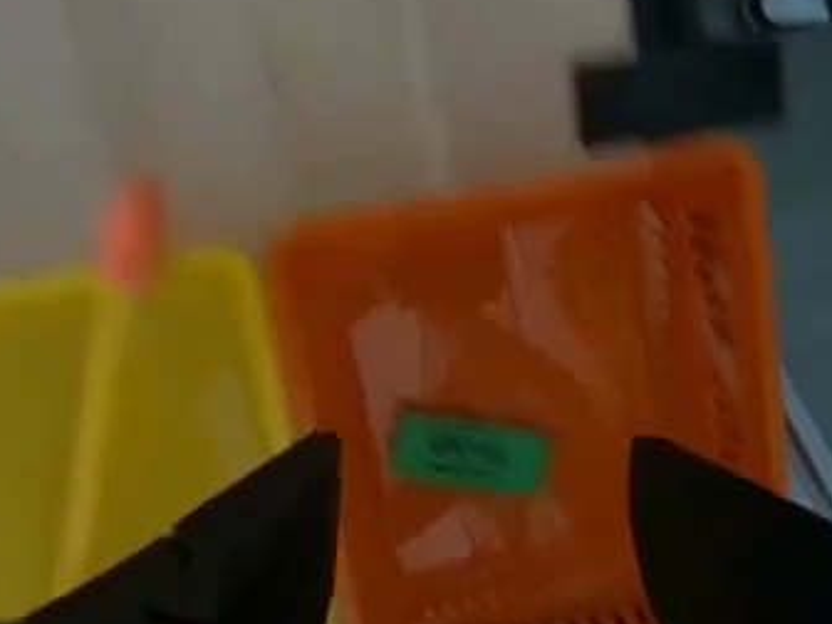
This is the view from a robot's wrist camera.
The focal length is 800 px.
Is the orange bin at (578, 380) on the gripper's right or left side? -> Right
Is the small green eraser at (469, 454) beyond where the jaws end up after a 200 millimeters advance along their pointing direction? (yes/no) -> No
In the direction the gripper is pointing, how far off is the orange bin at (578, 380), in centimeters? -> 13.3 centimeters
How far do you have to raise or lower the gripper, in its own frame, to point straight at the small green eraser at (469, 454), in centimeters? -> Down by 6.3 centimeters
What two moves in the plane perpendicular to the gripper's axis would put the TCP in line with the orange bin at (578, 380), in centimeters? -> Right by 3.8 centimeters, down by 4.2 centimeters
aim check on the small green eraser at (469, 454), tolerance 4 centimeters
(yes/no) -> No
